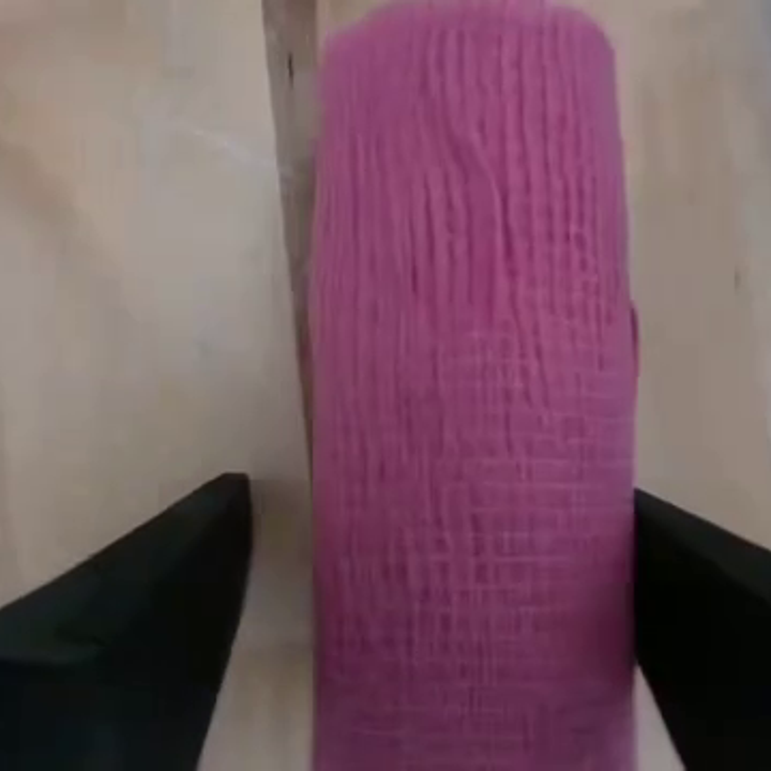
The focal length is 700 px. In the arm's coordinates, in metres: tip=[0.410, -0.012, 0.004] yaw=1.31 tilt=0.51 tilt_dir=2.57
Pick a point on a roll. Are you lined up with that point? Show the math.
Roll: pixel (470, 367)
Where the gripper would land: (435, 506)
Gap right in the picture ≈ -0.005 m (measured in the arm's xy plane; from this camera angle, the point appears right of the landing spot)
Gap up in the picture ≈ 0.016 m
Picture right, in the arm's axes = (cos(yaw), sin(yaw)) = (cos(1.31), sin(1.31)) = (0.258, 0.966)
Picture up, in the arm's axes = (-sin(yaw), cos(yaw)) = (-0.966, 0.258)
Move = gap right * picture right + gap up * picture up = -0.005 * (0.258, 0.966) + 0.016 * (-0.966, 0.258) = (-0.017, -0.001) m
New position = tip + move = (0.410, -0.012) + (-0.017, -0.001) = (0.393, -0.013) m
Distance to move = sqrt((-0.017)^2 + (-0.001)^2) = 0.017 m
Lined up (within 0.02 m)? 0.017 < 0.02, so yes
